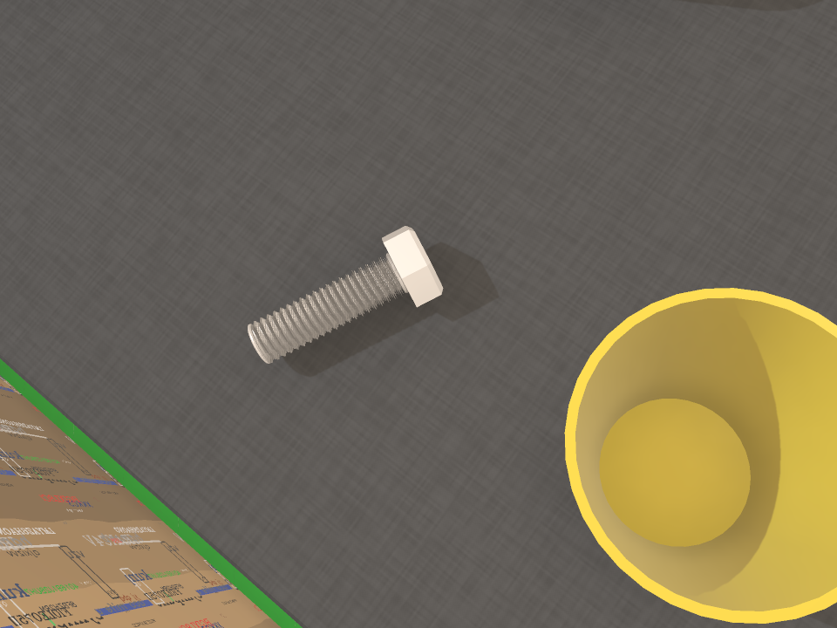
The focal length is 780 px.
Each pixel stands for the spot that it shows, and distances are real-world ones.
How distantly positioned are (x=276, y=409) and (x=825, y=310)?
0.24 metres

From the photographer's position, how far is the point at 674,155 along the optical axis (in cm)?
35.2

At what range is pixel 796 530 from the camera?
25.4cm

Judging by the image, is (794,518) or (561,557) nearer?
(794,518)

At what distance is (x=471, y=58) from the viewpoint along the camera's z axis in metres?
0.38

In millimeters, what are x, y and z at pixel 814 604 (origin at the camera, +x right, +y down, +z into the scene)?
(103, 76, 204)

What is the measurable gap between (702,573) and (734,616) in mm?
49

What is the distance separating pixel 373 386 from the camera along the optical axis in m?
0.34

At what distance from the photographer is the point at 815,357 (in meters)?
0.23

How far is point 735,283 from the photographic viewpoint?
333 mm

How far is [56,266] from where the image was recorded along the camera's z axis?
0.38m

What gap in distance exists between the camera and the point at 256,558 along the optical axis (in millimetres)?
333

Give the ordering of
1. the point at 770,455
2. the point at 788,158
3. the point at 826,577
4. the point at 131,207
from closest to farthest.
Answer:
the point at 826,577 → the point at 770,455 → the point at 788,158 → the point at 131,207

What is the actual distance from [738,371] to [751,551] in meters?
0.06

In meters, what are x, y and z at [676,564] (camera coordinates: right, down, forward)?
(0.087, 0.085, 0.265)

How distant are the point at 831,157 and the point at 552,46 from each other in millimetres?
134
